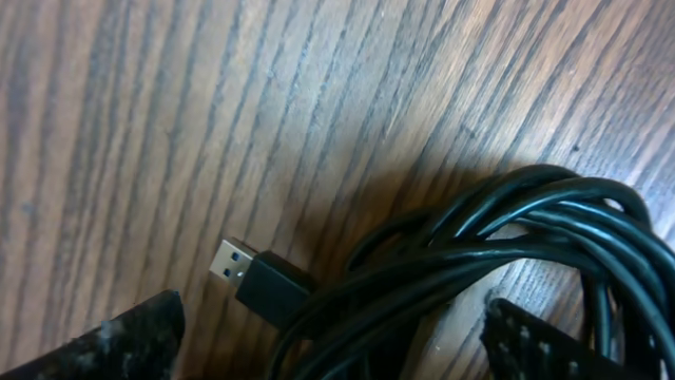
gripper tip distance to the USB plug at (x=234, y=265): 4 centimeters.
